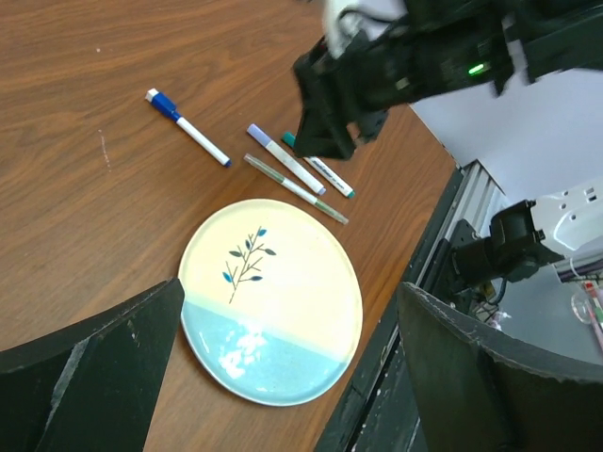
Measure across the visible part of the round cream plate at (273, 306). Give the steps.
Physical span ≈ 20.6 cm
Edge pixels: (264, 200), (277, 405)
Span in the image = √((277 − 264)² + (405 − 200)²) = 205 px
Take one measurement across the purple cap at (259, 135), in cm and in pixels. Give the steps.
Physical span ≈ 3.0 cm
Edge pixels: (249, 126), (268, 143)
Span in the image = √((268 − 249)² + (143 − 126)²) = 25 px
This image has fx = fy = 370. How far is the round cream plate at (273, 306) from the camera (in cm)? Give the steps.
Depth = focal length × physical span / span in the image = 370 × 20.6 / 205 = 37.2 cm
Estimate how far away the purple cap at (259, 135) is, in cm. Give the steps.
Depth = focal length × physical span / span in the image = 370 × 3.0 / 25 = 44.4 cm
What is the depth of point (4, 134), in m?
0.299
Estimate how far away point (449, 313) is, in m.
0.113
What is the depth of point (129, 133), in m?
0.361
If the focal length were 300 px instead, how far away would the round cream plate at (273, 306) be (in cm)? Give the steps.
Depth = focal length × physical span / span in the image = 300 × 20.6 / 205 = 30.1 cm
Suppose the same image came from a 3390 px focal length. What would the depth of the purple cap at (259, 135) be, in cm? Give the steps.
Depth = focal length × physical span / span in the image = 3390 × 3.0 / 25 = 406.8 cm
